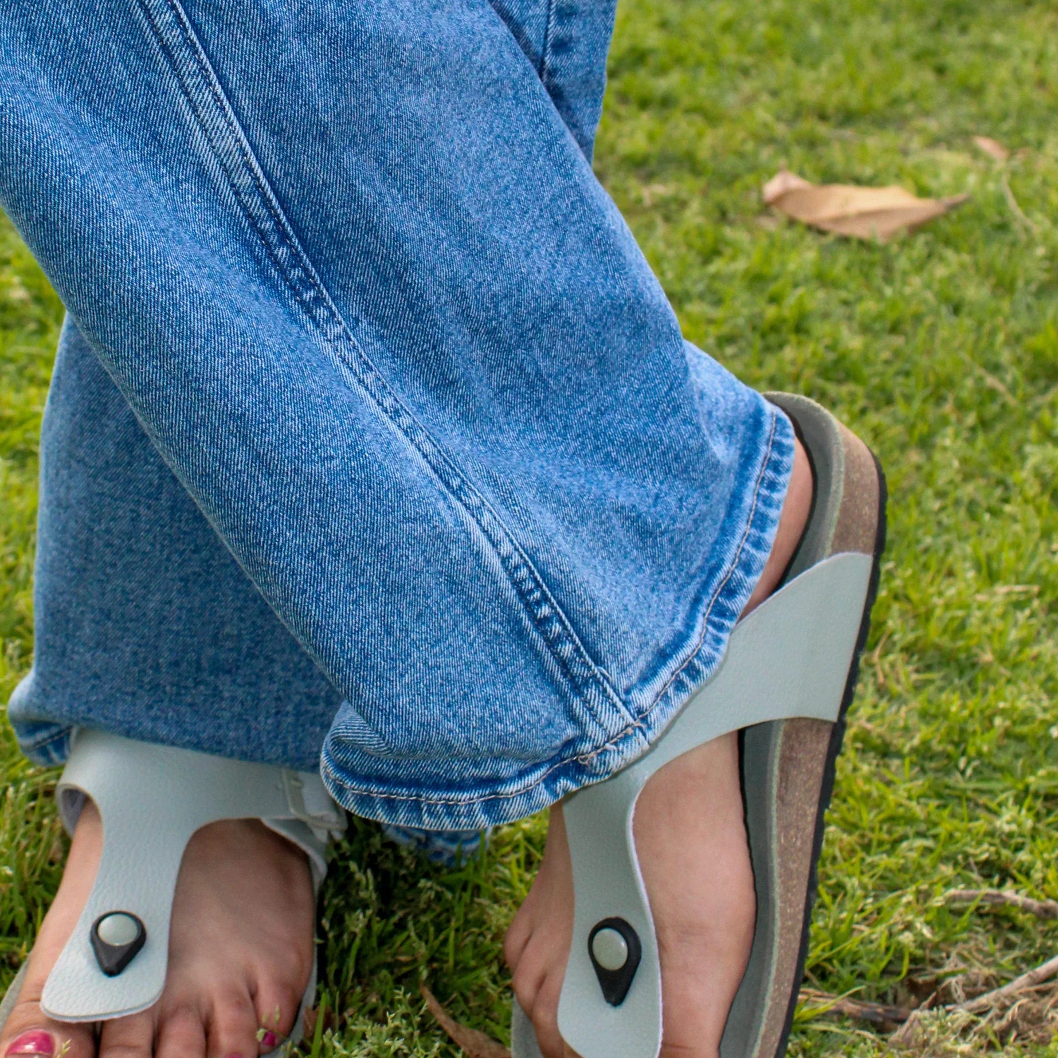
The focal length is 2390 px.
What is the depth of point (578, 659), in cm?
59.2
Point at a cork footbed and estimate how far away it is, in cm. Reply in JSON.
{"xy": [773, 849], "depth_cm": 66.9}
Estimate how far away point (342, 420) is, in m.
0.567
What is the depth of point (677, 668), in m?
0.616
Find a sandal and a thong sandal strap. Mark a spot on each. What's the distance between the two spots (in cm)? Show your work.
Sandal: pixel (780, 807), depth: about 67.7 cm
Thong sandal strap: pixel (603, 811), depth: about 63.2 cm
Offset in the image plane: about 5.6 cm
Depth offset = 67.7 - 63.2 = 4.5 cm
Distance = sqrt(offset in the image plane^2 + depth offset^2) = sqrt(5.6^2 + 4.5^2) = 7.2 cm
